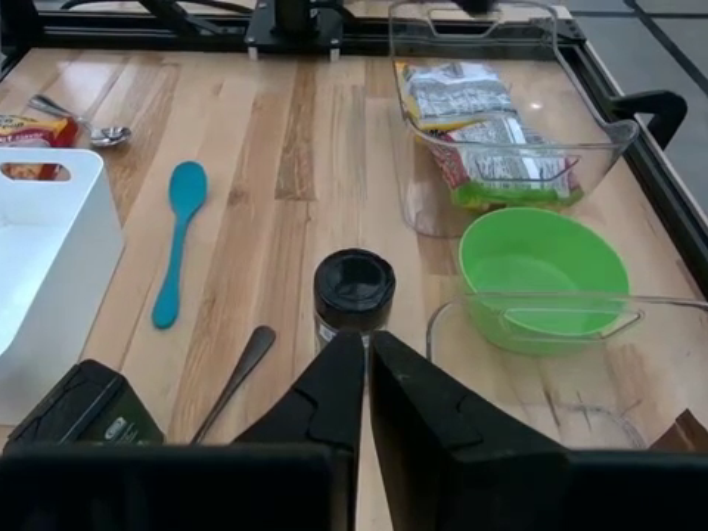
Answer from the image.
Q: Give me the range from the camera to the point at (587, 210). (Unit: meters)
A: 0.467 m
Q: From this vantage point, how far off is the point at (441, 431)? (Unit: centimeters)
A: 6.2 cm
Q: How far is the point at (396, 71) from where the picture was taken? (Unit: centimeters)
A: 58.3 cm
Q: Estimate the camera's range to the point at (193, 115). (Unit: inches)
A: 21.2 in
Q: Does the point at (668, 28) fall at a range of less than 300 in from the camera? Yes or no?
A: Yes
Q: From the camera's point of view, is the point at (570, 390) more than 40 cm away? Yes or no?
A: No
